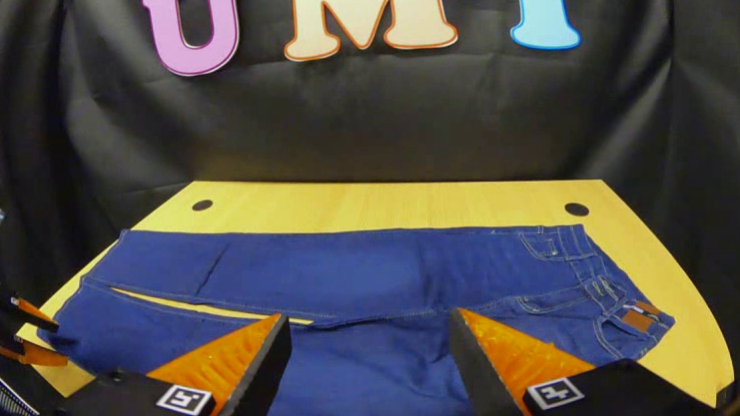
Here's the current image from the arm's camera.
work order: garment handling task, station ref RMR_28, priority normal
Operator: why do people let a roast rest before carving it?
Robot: resting helps the meat hold on to its juices when it's cut.
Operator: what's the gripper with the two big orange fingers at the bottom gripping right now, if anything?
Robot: nothing, its fingers are apart
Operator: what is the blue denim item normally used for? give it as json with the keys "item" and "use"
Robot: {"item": "jeans", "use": "wearing on the legs"}
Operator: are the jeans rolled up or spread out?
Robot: spread out
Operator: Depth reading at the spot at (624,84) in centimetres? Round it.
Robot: Around 56 cm.
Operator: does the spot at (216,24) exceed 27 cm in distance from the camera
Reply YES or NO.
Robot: YES.
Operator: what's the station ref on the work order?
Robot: RMR_28
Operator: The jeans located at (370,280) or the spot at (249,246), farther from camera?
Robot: The spot at (249,246).
